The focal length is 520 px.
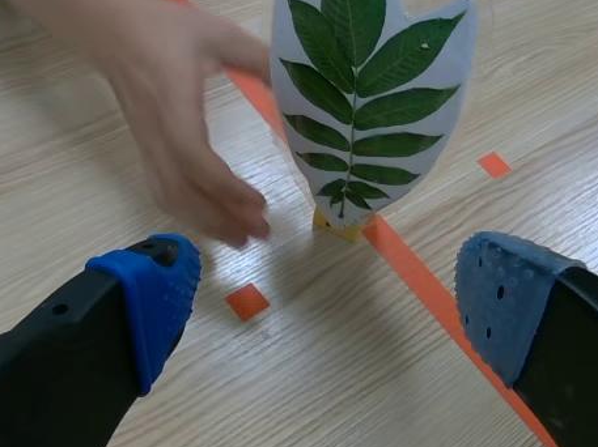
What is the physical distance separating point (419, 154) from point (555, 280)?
15.0 centimetres

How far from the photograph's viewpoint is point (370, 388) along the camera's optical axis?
0.288 metres

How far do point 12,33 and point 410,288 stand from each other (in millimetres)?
384

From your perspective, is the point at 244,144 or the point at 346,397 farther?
the point at 244,144

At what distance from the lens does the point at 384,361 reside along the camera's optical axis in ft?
0.973

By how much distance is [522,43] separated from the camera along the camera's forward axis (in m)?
0.454

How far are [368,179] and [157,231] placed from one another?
15.0 centimetres

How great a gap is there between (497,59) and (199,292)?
0.319m

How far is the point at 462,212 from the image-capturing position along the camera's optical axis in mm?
355

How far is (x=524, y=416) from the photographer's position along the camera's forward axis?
0.284m

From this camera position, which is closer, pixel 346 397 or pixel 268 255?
pixel 346 397

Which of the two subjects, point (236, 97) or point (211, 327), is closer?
point (211, 327)

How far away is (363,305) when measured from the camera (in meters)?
0.315

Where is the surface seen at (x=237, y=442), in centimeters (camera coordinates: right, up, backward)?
(-3.3, -11.6, -26.9)

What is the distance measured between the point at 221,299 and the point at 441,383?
0.137 metres

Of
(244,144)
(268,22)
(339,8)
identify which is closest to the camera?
(339,8)

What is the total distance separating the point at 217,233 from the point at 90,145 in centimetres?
13.6

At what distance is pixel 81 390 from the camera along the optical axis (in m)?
0.088

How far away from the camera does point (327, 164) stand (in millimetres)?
256

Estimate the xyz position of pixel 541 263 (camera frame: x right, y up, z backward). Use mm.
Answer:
(46, -8, -98)

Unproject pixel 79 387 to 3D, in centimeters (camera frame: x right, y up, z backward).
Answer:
(-3.8, -2.8, -8.7)

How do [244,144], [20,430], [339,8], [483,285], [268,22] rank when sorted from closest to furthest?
[20,430] → [483,285] → [339,8] → [244,144] → [268,22]

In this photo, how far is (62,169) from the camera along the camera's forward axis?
0.356 meters
